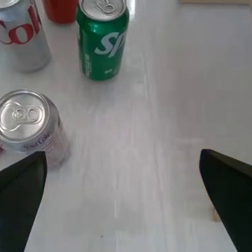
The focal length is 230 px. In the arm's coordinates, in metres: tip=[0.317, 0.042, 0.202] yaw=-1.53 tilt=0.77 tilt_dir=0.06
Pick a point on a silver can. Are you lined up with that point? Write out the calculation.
Silver can: pixel (28, 126)
Where the gripper would land if it went straight down: (113, 202)
Gap right in the picture ≈ -0.079 m
Gap up in the picture ≈ 0.053 m
Picture right, in the arm's axes = (cos(yaw), sin(yaw)) = (cos(-1.53), sin(-1.53)) = (0.041, -0.999)
Picture up, in the arm's axes = (-sin(yaw), cos(yaw)) = (0.999, 0.041)
Move = gap right · picture right + gap up · picture up = -0.079 · (0.041, -0.999) + 0.053 · (0.999, 0.041) = (0.050, 0.081) m
Target = tip + move = (0.317, 0.042) + (0.050, 0.081) = (0.367, 0.123) m
Length of the move = √(0.050² + 0.081²) = 0.095 m
Lined up (within 0.02 m)? 0.095 ≥ 0.02, so no
